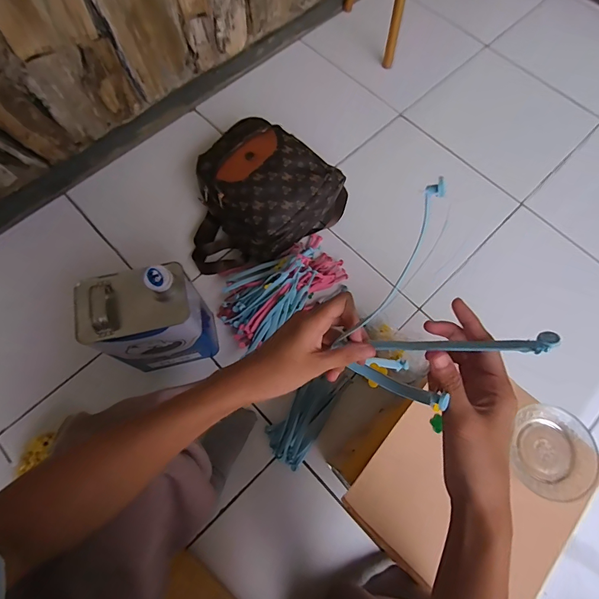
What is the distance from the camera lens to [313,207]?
76.9 centimetres

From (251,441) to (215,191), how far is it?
0.506m

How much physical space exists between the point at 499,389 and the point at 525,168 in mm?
1105

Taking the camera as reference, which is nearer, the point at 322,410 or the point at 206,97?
the point at 322,410

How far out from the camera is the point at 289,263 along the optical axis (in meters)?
0.727

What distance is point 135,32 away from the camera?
2.579ft

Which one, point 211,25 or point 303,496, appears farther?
point 211,25

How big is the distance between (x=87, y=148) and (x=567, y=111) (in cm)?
127.6

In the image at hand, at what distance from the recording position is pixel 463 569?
25.4cm

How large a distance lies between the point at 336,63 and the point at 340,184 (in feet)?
1.729

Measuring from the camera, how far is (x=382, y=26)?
1135mm

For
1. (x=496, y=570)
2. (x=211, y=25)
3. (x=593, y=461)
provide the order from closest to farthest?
1. (x=496, y=570)
2. (x=593, y=461)
3. (x=211, y=25)

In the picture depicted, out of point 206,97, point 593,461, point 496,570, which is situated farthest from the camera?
point 206,97

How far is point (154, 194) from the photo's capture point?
0.980 m

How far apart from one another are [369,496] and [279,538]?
0.961ft

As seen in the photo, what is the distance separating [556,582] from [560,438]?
1.241ft

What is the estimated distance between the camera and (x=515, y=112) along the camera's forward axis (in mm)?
1089

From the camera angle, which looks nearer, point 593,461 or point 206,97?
point 593,461

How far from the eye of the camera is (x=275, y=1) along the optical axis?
95.5 cm

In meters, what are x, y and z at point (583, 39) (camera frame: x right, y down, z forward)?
(0.827, -0.758, 1.089)

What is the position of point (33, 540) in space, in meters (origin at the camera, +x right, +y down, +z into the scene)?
(-0.188, 0.170, 0.264)

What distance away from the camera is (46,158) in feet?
2.663

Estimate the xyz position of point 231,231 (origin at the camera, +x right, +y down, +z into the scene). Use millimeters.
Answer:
(-144, -146, 796)
